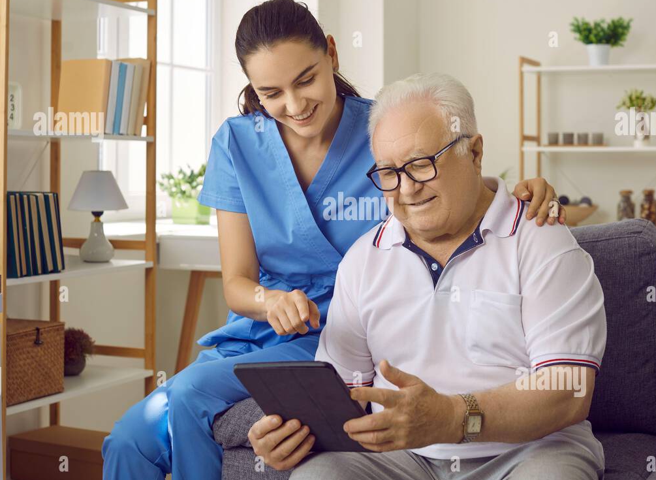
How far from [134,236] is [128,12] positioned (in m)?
0.86

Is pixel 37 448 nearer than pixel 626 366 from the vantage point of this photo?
No

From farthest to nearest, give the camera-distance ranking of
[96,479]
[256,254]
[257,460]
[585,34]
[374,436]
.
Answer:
1. [585,34]
2. [96,479]
3. [256,254]
4. [257,460]
5. [374,436]

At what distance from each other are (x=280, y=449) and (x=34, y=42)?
1.93 m

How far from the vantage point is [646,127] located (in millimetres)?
4118

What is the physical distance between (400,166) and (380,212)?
0.41 m

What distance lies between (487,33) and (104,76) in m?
2.53

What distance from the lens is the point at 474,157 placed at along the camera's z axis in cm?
149

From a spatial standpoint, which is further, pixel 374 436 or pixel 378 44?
pixel 378 44

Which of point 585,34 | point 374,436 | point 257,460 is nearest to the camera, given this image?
point 374,436

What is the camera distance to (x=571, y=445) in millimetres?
1371

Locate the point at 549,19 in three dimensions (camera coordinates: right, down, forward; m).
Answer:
(1.13, -1.12, 4.42)

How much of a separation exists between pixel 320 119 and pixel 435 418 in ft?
2.40

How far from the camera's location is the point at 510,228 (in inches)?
57.3

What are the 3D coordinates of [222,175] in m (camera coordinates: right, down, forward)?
(-0.23, -0.14, 1.90)

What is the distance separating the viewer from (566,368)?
1308mm

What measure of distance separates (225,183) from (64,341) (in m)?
1.03

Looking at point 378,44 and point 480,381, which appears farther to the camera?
point 378,44

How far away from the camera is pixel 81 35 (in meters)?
3.01

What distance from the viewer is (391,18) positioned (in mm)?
4261

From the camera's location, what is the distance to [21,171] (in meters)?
2.76

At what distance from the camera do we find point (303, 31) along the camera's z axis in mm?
1712

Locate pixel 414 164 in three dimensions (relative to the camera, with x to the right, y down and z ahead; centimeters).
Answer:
(14, -13, 145)
